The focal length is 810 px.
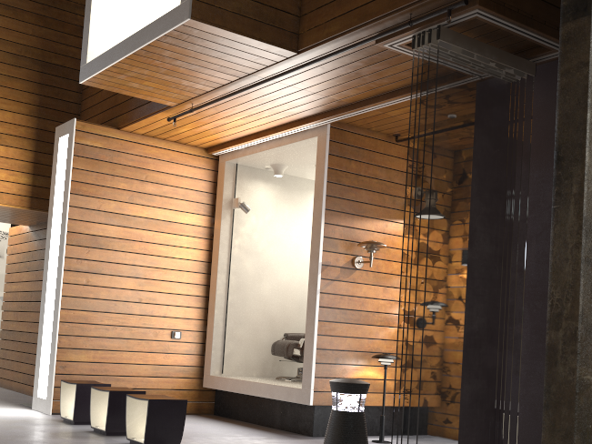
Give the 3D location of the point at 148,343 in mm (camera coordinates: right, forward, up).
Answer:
(-1622, 8760, -1335)

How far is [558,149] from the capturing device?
3.42 m

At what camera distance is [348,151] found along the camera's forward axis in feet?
26.2

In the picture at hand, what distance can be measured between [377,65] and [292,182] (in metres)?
3.72

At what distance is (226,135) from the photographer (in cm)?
872

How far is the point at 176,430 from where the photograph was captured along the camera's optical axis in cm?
629

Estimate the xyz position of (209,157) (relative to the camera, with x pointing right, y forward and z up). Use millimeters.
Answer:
(-1006, 9434, 740)

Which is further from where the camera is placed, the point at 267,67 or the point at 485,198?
the point at 267,67

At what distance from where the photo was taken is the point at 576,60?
342 centimetres

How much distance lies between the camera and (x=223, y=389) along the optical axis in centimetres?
871

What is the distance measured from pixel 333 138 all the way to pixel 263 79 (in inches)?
51.3

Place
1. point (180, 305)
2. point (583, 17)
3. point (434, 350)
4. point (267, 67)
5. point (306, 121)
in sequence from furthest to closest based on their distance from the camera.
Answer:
point (180, 305) > point (306, 121) > point (267, 67) > point (434, 350) > point (583, 17)

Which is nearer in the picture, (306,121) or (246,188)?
(306,121)

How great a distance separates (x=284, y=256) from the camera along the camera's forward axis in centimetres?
972

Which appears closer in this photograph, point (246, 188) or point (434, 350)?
point (434, 350)

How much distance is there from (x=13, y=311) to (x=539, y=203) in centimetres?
780

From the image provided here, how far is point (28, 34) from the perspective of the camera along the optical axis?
9.49 meters

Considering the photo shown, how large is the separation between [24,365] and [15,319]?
31.7 inches

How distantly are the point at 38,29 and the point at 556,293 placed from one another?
25.8ft

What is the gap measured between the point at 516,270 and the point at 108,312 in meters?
4.64

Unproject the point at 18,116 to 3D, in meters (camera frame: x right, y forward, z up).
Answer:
(-3.19, 9.32, 1.20)

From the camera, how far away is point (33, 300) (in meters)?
10.3

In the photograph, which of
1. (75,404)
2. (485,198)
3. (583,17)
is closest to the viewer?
(583,17)
